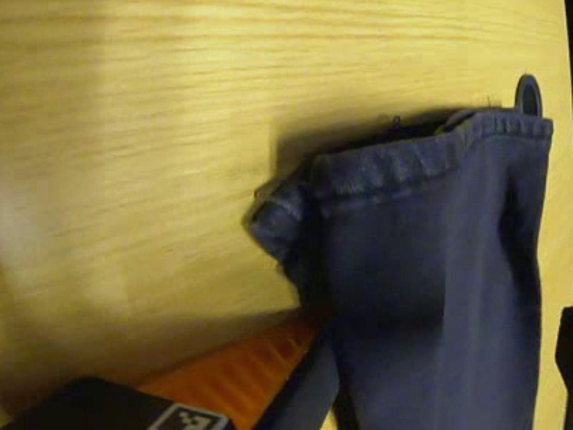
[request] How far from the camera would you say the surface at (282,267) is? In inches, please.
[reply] 5.8
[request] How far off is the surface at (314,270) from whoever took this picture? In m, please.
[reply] 0.147
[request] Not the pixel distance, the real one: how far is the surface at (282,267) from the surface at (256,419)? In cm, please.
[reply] 6.3
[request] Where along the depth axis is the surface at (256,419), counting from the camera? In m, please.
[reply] 0.096
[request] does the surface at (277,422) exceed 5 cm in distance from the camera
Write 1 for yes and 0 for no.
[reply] 1
